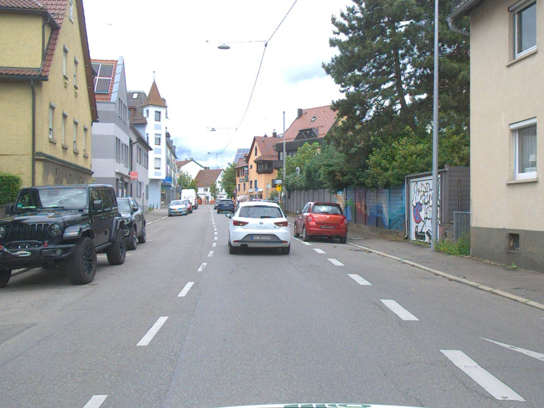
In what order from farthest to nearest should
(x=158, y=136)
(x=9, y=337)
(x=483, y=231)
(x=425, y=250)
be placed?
(x=158, y=136) → (x=425, y=250) → (x=483, y=231) → (x=9, y=337)

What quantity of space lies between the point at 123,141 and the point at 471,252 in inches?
1302

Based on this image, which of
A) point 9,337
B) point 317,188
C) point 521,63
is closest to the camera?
point 9,337

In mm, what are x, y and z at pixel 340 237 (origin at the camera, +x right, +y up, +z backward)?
(2663, -1235, -21325)

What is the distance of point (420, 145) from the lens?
68.4 feet

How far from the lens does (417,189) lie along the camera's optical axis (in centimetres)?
2012

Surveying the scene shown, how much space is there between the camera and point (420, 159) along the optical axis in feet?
67.8

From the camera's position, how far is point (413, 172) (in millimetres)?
20798

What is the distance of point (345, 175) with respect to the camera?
82.8 ft

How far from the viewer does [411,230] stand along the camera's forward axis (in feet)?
67.4

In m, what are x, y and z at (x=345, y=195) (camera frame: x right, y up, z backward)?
(4.09, 0.44, -30.24)

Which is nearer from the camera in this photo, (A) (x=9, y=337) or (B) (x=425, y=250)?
(A) (x=9, y=337)

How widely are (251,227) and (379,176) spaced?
892 cm

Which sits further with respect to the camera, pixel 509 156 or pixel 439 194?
pixel 439 194

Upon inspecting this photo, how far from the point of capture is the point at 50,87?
914 inches

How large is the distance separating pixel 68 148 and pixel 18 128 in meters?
4.13

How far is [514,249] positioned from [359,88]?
12303 millimetres

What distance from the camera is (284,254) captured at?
15521 millimetres

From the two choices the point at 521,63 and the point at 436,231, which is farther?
the point at 436,231

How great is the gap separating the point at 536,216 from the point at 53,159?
62.6 feet

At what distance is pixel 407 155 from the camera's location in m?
21.0

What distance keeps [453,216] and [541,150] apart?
5619 mm

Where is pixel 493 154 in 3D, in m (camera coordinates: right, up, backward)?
(5.91, 1.25, -14.40)
